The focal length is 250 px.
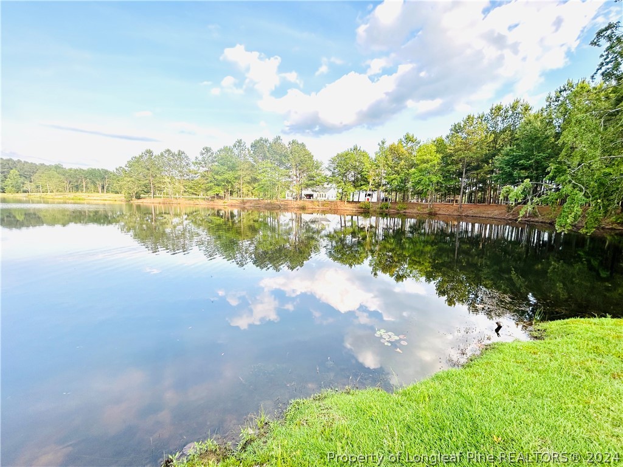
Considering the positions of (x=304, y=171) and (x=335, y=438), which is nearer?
(x=335, y=438)

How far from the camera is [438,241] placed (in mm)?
22031

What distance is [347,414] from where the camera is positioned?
3.67m

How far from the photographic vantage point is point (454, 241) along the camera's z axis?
22.1 m

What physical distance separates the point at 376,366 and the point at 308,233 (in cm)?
2064

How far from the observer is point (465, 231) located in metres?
27.8

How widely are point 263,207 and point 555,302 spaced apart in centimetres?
5375

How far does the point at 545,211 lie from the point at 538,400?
4238 cm

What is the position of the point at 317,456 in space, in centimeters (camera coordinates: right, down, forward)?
(7, 250, 277)

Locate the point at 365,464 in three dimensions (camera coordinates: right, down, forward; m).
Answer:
(0.57, 2.41, 2.57)

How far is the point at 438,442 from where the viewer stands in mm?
2760

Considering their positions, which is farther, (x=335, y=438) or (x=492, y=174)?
(x=492, y=174)

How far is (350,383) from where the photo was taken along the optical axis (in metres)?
5.19

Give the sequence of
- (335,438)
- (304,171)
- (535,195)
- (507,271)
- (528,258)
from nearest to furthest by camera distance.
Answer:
(335,438) < (535,195) < (507,271) < (528,258) < (304,171)

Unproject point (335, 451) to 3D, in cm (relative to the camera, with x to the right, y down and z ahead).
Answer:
(27, 247, 280)

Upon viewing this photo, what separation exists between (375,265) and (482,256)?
25.6ft

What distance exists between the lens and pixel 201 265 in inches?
527

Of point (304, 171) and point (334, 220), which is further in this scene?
point (304, 171)

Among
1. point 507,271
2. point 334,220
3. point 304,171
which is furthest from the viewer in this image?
point 304,171

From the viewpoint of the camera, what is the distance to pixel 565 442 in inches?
104

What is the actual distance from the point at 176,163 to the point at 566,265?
279 feet

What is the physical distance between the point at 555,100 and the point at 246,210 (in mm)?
51552

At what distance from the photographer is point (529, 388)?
372cm
